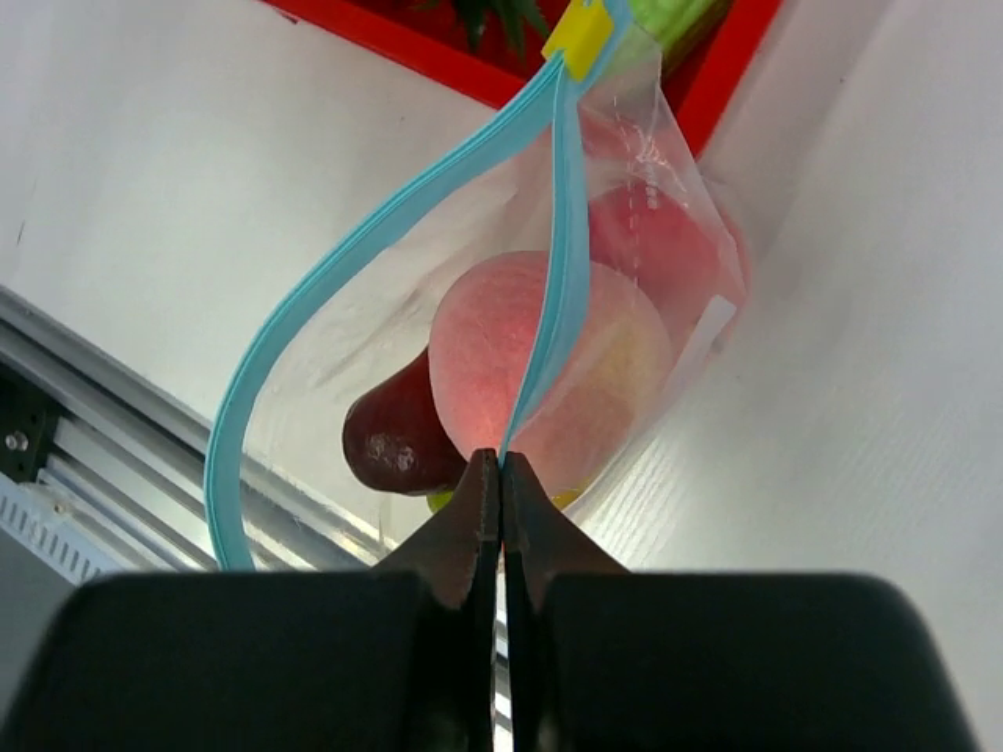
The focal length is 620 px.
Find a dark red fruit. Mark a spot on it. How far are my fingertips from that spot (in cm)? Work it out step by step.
Where the fingertips would meet: at (500, 462), depth ≈ 14.9 cm
Dark red fruit: at (398, 447), depth ≈ 20.9 cm
Forward = object depth - fingertip depth = 20.9 - 14.9 = 6.0 cm
Right of the fingertips ≈ -3.5 cm
Down from the fingertips ≈ 0.3 cm
Straight-line distance = √(forward² + right² + down²) = √(6.0² + (-3.5)² + 0.3²) = 7.0 cm
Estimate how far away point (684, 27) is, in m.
0.240
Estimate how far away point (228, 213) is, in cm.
36.6
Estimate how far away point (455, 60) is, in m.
0.233
